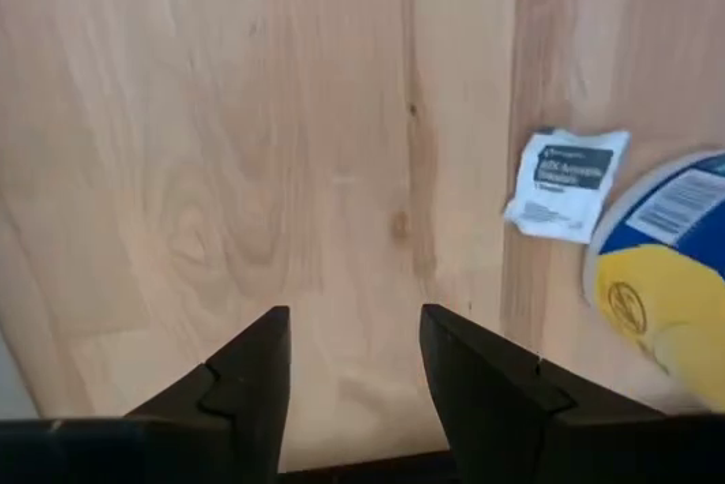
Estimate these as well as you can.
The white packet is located sixteen centimetres from the end effector's fingertips.
